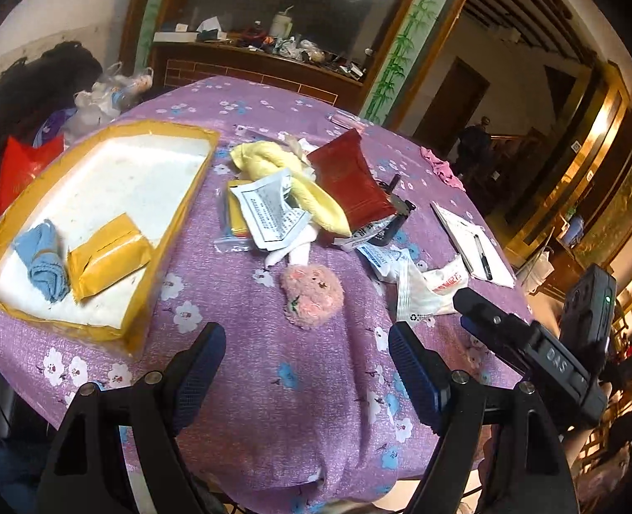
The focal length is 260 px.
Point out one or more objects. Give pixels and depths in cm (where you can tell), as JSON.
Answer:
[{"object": "yellow-rimmed white tray", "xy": [111, 183]}, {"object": "pen", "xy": [485, 265], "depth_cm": 40.4}, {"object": "yellow soft cloth", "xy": [302, 183]}, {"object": "blue rolled cloth", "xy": [43, 260]}, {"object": "cluttered wooden cabinet", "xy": [257, 54], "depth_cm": 93.9}, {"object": "purple flowered tablecloth", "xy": [277, 399], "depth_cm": 15.4}]

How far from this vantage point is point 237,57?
941mm

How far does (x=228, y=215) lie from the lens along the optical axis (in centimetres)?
25.9

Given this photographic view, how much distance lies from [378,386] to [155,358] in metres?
0.17

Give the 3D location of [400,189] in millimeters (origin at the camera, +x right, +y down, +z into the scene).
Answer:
(162, -128, 461)

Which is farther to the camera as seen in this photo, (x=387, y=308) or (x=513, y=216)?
(x=513, y=216)

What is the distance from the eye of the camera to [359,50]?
1.07m

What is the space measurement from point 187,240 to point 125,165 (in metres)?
0.16

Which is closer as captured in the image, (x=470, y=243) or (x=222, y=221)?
(x=222, y=221)

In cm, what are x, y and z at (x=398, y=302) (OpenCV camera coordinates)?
(8.7, 4.8, 25.7)

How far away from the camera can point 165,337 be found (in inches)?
6.00

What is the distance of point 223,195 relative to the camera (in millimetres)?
278

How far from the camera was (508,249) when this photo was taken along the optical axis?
1773mm

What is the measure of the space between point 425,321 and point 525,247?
233.9cm

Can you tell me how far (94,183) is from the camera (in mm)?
205

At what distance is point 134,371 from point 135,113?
441 millimetres

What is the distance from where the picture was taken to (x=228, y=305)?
0.635ft

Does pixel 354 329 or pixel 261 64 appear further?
pixel 261 64
